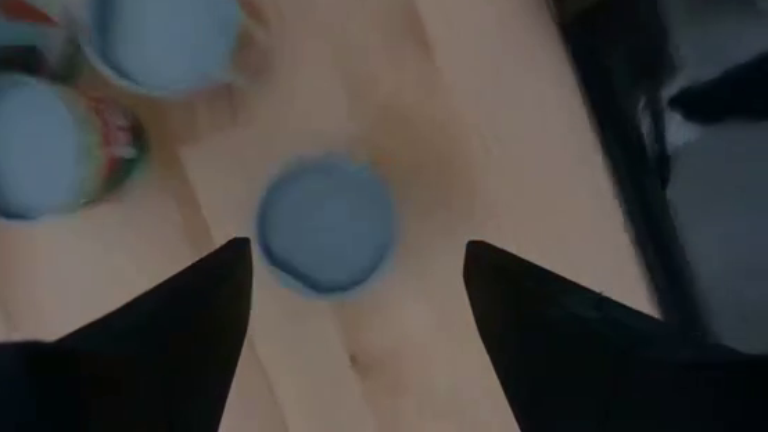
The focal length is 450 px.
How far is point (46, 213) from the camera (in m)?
0.19
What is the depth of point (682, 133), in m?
0.21
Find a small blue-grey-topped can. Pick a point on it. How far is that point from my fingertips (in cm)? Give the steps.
Where the fingertips would meet: at (369, 264), depth: about 11.0 cm
Small blue-grey-topped can: at (326, 216), depth: about 20.5 cm
Forward = object depth - fingertip depth = 20.5 - 11.0 = 9.5 cm
Right of the fingertips: about -1.1 cm
Down from the fingertips: about -0.5 cm
Distance = sqrt(forward^2 + right^2 + down^2) = sqrt(9.5^2 + (-1.1)^2 + (-0.5)^2) = 9.6 cm
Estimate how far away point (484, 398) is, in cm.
23.1
